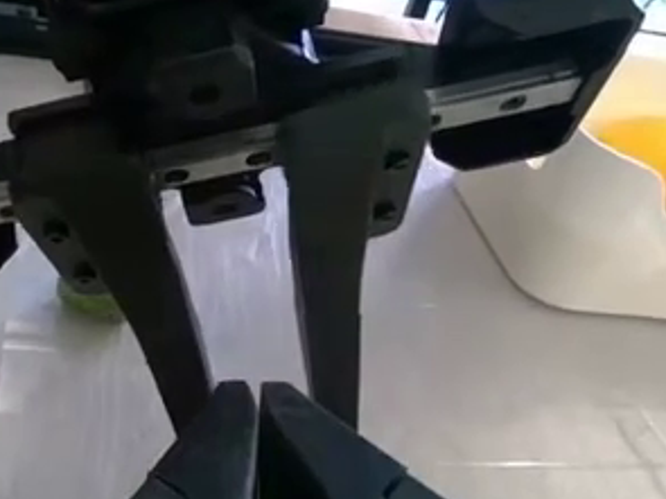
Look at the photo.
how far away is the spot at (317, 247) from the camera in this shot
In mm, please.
It's roughly 154 mm from the lens.
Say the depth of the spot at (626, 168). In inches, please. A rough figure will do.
Roughly 13 in.
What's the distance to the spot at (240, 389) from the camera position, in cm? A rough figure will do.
10 cm from the camera.
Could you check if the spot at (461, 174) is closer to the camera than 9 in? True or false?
False.
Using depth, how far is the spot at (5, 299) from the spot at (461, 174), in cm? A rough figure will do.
Around 26 cm.
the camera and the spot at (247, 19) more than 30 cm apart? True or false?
False.
